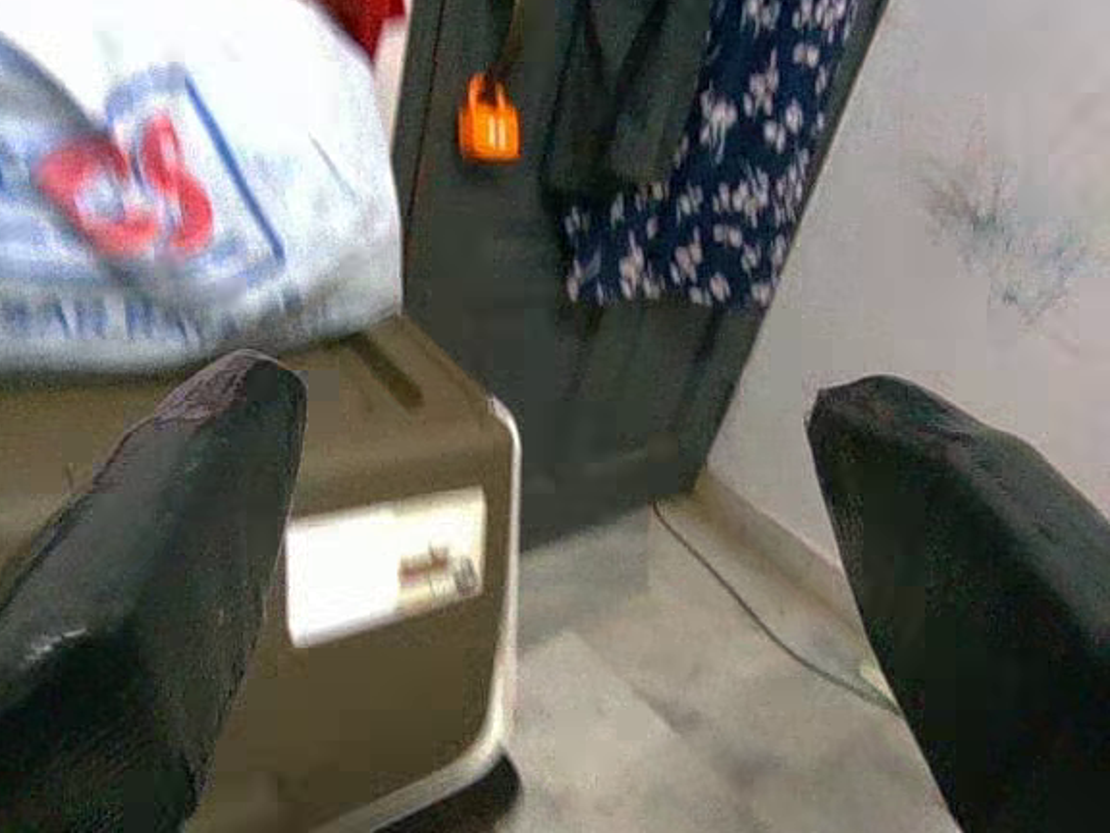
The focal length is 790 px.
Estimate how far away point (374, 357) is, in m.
0.438
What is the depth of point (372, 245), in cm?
43.2
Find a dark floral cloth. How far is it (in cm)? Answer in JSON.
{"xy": [706, 236], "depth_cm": 108.8}
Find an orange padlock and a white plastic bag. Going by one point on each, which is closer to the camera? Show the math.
Orange padlock: pixel (486, 118), depth ≈ 83.7 cm
White plastic bag: pixel (135, 162), depth ≈ 33.8 cm
Compare the depths: 33.8 < 83.7
Closer to the camera: white plastic bag
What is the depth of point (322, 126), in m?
0.413
